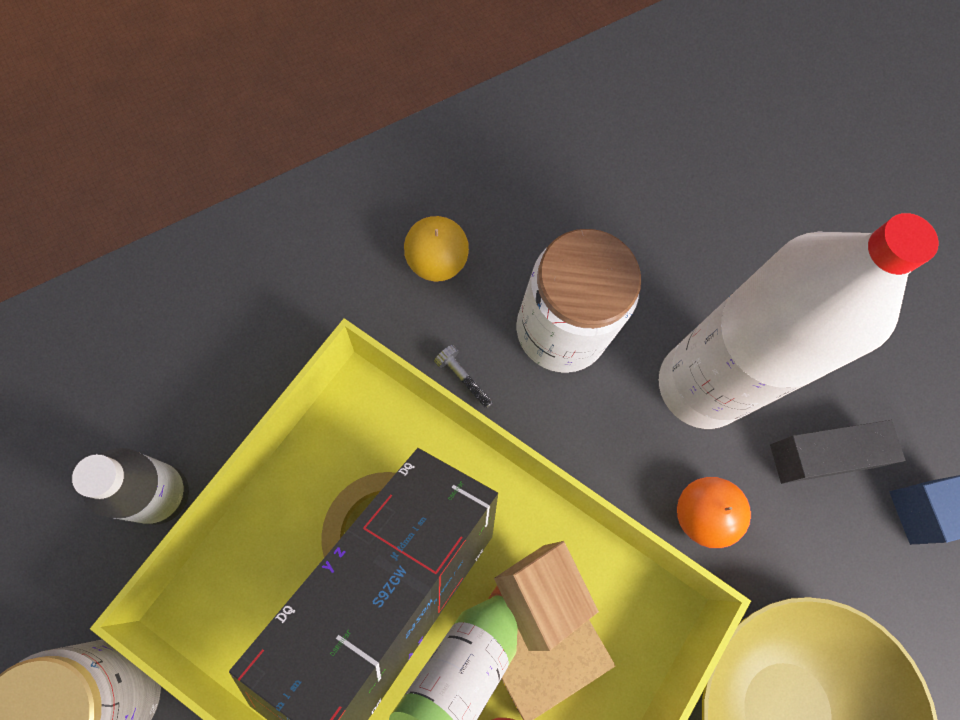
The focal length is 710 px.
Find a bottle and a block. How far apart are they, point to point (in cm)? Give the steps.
Bottle: pixel (795, 320), depth ~ 44.5 cm
Block: pixel (930, 510), depth ~ 61.4 cm
Offset in the image plane ~ 24.8 cm
Depth offset = 61.4 - 44.5 = 16.9 cm
Straight-line distance = sqrt(offset in the image plane**2 + depth offset**2) = sqrt(24.8**2 + 16.9**2) = 30.0 cm
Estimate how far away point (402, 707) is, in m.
0.478
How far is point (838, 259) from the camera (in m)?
0.419
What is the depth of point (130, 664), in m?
0.536
